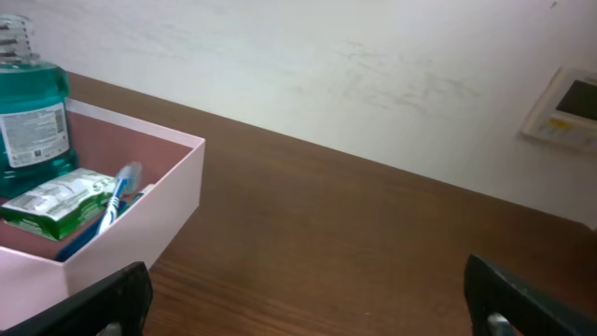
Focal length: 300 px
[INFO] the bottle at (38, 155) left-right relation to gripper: Left
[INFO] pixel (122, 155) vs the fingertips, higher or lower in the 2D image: Higher
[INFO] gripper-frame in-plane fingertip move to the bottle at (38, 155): 10.5 inches to the left, 1.8 inches down
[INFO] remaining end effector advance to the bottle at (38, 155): 8.3 inches
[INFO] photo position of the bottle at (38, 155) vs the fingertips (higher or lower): Higher
